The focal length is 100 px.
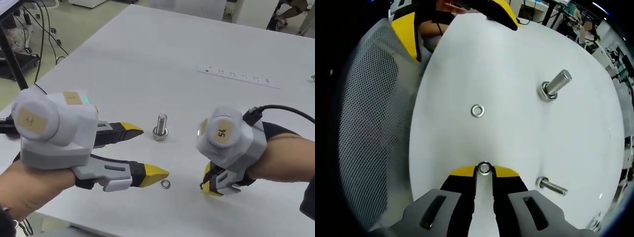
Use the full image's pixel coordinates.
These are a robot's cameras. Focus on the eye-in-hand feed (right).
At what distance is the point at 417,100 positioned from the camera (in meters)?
0.153

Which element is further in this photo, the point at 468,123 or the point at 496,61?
the point at 496,61

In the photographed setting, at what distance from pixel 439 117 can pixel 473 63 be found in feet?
0.371

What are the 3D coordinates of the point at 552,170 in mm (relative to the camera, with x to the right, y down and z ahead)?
(119, 80, 127)

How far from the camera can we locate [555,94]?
136mm

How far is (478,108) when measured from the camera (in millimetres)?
149

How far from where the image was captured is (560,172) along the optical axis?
124 mm

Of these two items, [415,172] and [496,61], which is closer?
[415,172]

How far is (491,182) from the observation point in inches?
4.93

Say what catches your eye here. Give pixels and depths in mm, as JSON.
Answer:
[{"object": "washer", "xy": [485, 169], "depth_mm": 126}]

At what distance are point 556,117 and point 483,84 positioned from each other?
13.7cm

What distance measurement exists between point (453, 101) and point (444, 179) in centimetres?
11.6

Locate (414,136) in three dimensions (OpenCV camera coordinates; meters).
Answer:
(-0.103, 0.024, 0.140)

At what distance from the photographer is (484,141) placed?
0.138 metres

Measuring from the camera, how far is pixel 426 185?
122mm

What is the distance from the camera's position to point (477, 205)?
11.7 centimetres

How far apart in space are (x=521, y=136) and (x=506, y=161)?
42 millimetres
